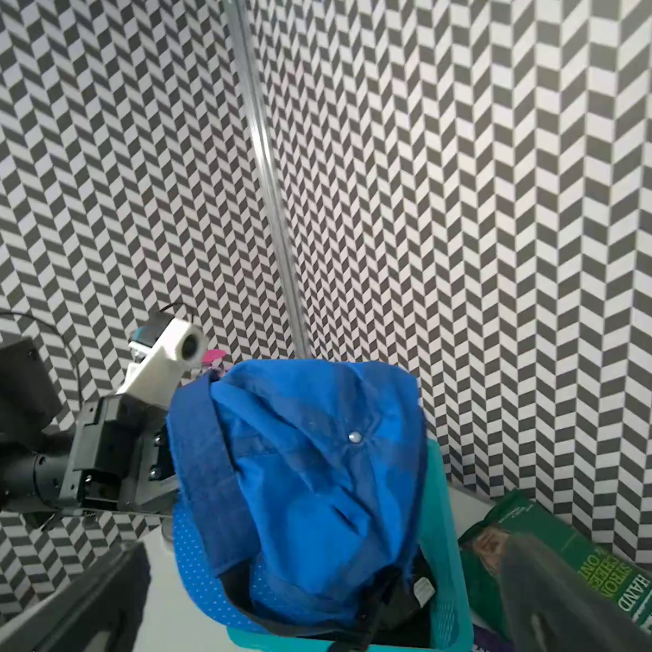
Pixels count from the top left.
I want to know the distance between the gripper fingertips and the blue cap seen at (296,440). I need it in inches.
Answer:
5.4 inches.
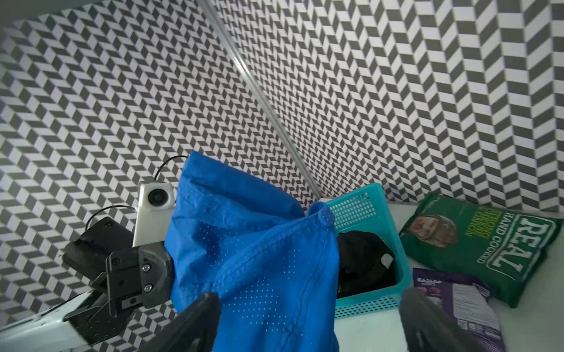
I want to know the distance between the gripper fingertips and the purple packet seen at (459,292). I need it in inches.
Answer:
15.8 inches.
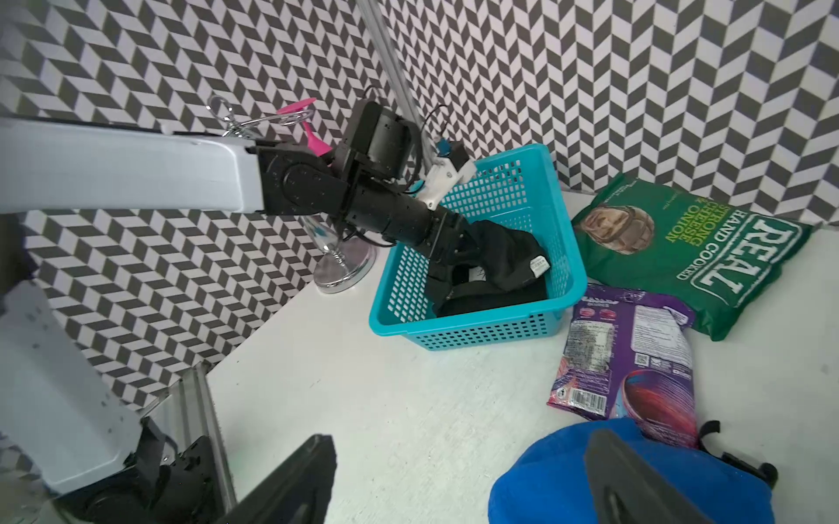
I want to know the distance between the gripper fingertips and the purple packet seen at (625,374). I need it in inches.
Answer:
11.4 inches.
